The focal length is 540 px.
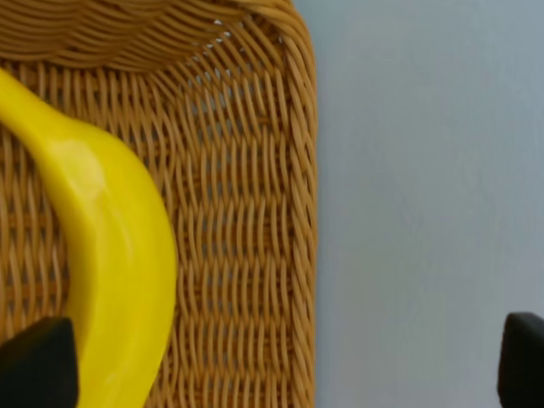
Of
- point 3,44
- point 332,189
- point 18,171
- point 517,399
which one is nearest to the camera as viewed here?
point 517,399

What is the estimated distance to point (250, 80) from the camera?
0.217 meters

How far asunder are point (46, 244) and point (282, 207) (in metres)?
0.093

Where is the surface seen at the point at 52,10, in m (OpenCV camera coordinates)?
(-0.066, -0.058, 0.165)

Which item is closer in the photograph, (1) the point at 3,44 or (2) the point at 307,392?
(1) the point at 3,44

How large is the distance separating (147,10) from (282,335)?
0.444 ft

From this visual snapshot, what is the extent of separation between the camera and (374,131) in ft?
0.746

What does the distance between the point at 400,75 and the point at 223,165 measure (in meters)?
0.082

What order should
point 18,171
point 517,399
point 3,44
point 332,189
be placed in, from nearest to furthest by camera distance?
point 517,399, point 3,44, point 18,171, point 332,189

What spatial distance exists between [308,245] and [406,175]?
5.0 cm

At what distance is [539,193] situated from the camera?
0.227 meters

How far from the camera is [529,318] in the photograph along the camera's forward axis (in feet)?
0.336

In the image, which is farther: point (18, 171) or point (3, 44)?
point (18, 171)

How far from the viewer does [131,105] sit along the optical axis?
0.224 m

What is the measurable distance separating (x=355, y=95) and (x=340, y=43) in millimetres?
22

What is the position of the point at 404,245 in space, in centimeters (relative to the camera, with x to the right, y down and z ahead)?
(5.6, 1.7, 22.8)

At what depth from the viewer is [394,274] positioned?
23.2cm

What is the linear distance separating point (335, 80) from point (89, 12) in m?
0.103

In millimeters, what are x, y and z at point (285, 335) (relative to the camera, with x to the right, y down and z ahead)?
(6, 55, 228)

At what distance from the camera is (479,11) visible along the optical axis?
0.735 ft

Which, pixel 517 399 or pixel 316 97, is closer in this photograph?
pixel 517 399

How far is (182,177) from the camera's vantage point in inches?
9.10

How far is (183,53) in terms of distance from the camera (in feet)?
0.695
